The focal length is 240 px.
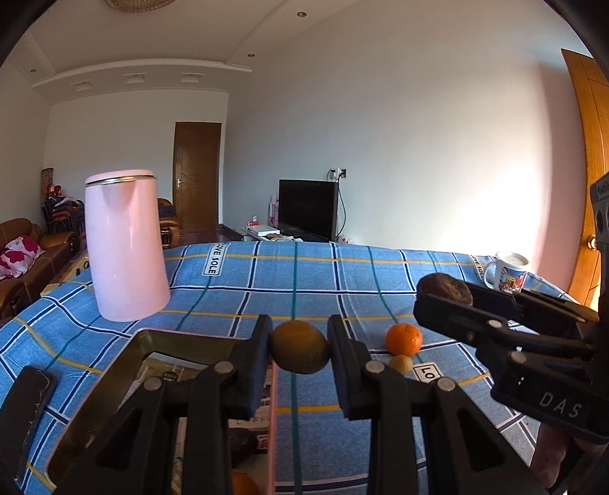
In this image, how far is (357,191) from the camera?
1695mm

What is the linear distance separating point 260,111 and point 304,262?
118.12 inches

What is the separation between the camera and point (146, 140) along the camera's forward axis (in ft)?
10.18

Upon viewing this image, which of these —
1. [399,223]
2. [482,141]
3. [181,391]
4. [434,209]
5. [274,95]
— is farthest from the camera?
[274,95]

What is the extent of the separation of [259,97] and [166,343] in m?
3.39

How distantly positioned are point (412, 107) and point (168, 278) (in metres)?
1.55

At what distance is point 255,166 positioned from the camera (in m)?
3.01

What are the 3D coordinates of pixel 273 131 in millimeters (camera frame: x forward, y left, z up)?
(2568, 362, 1370)

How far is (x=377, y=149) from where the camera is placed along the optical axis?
148.8 centimetres

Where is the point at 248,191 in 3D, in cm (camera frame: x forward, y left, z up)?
(326.2, 78.4, 80.6)

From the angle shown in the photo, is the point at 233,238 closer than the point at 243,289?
No

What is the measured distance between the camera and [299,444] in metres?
0.14

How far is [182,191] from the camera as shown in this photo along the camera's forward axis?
3.78m

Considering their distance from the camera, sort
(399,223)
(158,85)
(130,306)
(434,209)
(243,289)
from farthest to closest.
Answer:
(158,85)
(399,223)
(434,209)
(243,289)
(130,306)

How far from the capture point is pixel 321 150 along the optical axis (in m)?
1.95

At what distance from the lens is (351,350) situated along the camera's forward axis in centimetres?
8.6

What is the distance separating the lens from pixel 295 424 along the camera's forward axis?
16.1 cm

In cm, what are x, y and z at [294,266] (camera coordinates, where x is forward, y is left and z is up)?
(44.2, 1.8, -3.6)

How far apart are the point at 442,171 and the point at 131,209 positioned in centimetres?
140.5

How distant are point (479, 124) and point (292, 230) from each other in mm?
1694

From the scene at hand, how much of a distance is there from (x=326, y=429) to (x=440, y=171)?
4.555 feet

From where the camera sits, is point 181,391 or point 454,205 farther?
point 454,205

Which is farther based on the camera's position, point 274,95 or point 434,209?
point 274,95
